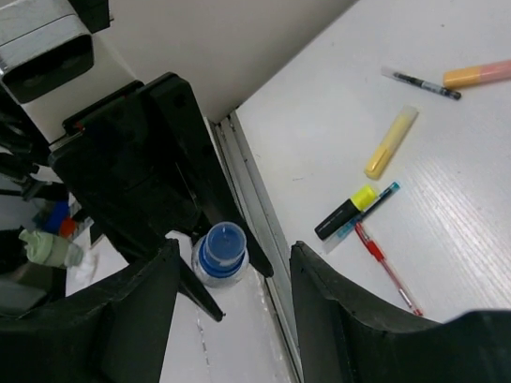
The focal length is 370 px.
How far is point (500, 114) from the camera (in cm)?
46.2
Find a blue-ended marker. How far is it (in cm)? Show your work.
Location: (337, 238)
Opposite edges: (325, 248), (398, 183)
Size in the image = sqrt((398 - 325)^2 + (248 - 183)^2) = 98 px
Physical size: about 13.9 cm
Depth = focal length * physical size / size in the image = 370 * 13.9 / 98 = 52.5 cm
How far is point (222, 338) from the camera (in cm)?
61.0
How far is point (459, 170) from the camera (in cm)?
46.9
